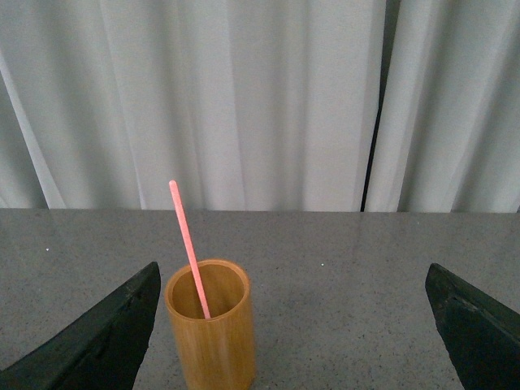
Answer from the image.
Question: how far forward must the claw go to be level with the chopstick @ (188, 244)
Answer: 17.5 centimeters.

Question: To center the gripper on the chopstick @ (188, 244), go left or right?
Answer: Left.

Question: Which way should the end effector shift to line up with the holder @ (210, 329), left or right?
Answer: Left.

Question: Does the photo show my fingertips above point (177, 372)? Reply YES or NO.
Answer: YES.

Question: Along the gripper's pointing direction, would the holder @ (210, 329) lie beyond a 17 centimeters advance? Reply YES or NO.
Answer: NO.

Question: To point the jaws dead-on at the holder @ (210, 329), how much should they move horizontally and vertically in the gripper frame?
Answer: Left: 5.1 centimeters, down: 16.1 centimeters.

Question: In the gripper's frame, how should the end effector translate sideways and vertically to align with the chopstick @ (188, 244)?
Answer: Left: 7.9 centimeters, down: 12.7 centimeters.

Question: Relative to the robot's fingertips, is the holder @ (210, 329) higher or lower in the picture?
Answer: Lower.

